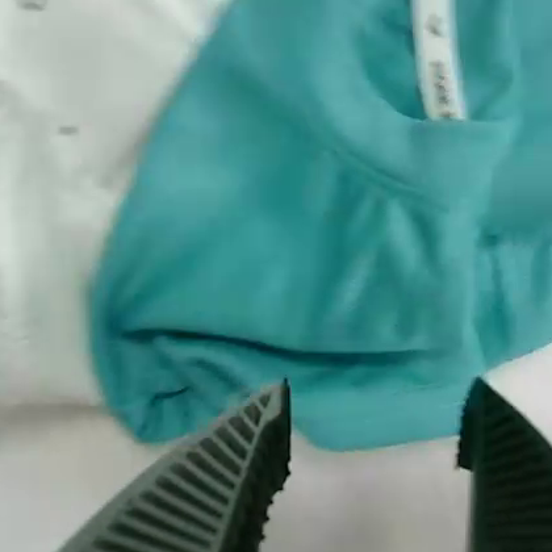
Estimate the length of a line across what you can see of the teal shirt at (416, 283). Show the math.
Physical size ≈ 12.5 cm
Edge pixels: (416, 42), (416, 439)
Size in the image = 439 − 42 = 397 px
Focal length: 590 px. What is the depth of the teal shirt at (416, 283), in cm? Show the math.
Distance = focal length × physical size / size in the image = 590 × 12.5 / 397 = 18.6 cm
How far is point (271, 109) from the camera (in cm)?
18.5
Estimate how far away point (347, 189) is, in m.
0.186
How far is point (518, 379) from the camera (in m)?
0.191
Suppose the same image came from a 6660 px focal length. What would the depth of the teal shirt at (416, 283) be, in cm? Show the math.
Distance = focal length × physical size / size in the image = 6660 × 12.5 / 397 = 209.7 cm
